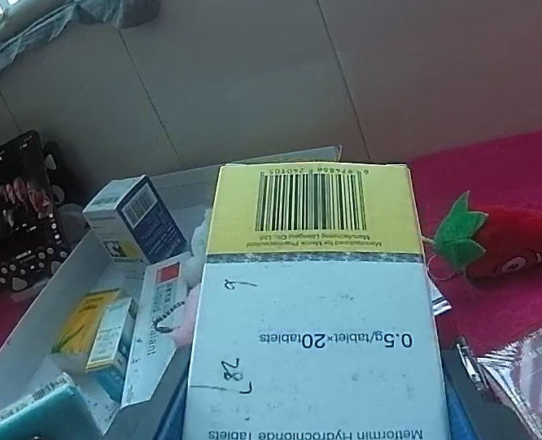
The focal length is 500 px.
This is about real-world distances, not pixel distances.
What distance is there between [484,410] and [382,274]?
4.2cm

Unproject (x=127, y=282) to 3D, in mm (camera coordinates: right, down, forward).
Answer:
(-137, 59, 461)

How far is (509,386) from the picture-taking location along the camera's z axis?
21.2 centimetres

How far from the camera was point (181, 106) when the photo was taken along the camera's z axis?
0.50 meters

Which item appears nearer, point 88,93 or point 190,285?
point 190,285

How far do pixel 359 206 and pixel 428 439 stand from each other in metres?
0.07

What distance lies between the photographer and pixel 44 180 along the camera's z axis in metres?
0.52

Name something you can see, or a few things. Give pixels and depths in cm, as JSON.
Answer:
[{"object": "yellow-and-white medicine box", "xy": [314, 369], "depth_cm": 10.4}]

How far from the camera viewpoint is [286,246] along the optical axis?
12.6 centimetres

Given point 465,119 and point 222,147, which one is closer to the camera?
point 465,119

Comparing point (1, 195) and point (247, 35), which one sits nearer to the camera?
point (247, 35)

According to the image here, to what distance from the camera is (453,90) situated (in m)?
0.42

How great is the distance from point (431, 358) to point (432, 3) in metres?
0.37

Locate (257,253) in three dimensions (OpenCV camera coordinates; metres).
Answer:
(-0.003, 0.008, 0.125)

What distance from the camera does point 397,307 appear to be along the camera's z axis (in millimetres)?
112

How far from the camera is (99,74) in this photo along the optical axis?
49.7 centimetres

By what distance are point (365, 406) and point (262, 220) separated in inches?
2.21

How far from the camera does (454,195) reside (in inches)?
15.52
